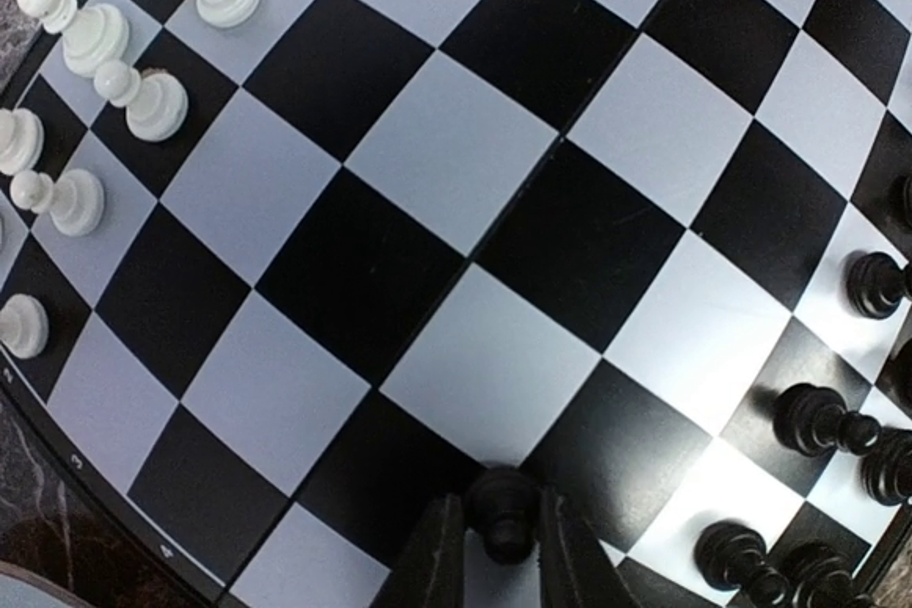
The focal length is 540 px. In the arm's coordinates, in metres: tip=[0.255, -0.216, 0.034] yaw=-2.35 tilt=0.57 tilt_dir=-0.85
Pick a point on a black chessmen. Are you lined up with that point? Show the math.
Black chessmen: pixel (813, 423)
Spot straight below the gripper: (500, 506)
Error right in the image ~ 0.066 m
Error up in the image ~ 0.013 m
Image right, in the arm's axes = (cos(yaw), sin(yaw)) = (cos(-2.35), sin(-2.35)) = (-0.703, -0.711)
Image up, in the arm's axes = (-sin(yaw), cos(yaw)) = (0.711, -0.703)
Move = error right * image right + error up * image up = 0.066 * (-0.703, -0.711) + 0.013 * (0.711, -0.703) = (-0.037, -0.056) m
Goal = tip + move = (0.255, -0.216) + (-0.037, -0.056) = (0.218, -0.272) m
Length of the move = sqrt((-0.037)**2 + (-0.056)**2) = 0.067 m
Lined up (within 0.02 m)? 0.067 >= 0.02, so no
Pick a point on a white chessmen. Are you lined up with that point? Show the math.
White chessmen: pixel (154, 98)
Spot straight below the gripper: (500, 506)
Error right in the image ~ -0.074 m
Error up in the image ~ 0.085 m
Image right, in the arm's axes = (cos(yaw), sin(yaw)) = (cos(-2.35), sin(-2.35)) = (-0.703, -0.711)
Image up, in the arm's axes = (-sin(yaw), cos(yaw)) = (0.711, -0.703)
Move = error right * image right + error up * image up = -0.074 * (-0.703, -0.711) + 0.085 * (0.711, -0.703) = (0.112, -0.007) m
Goal = tip + move = (0.255, -0.216) + (0.112, -0.007) = (0.367, -0.223) m
Length of the move = sqrt(0.112**2 + (-0.007)**2) = 0.112 m
Lined up (within 0.02 m)? 0.112 >= 0.02, so no
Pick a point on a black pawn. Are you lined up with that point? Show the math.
Black pawn: pixel (876, 282)
Spot straight below the gripper: (500, 506)
Error right in the image ~ 0.084 m
Error up in the image ~ 0.042 m
Image right, in the arm's axes = (cos(yaw), sin(yaw)) = (cos(-2.35), sin(-2.35)) = (-0.703, -0.711)
Image up, in the arm's axes = (-sin(yaw), cos(yaw)) = (0.711, -0.703)
Move = error right * image right + error up * image up = 0.084 * (-0.703, -0.711) + 0.042 * (0.711, -0.703) = (-0.029, -0.089) m
Goal = tip + move = (0.255, -0.216) + (-0.029, -0.089) = (0.226, -0.305) m
Length of the move = sqrt((-0.029)**2 + (-0.089)**2) = 0.094 m
Lined up (within 0.02 m)? 0.094 >= 0.02, so no
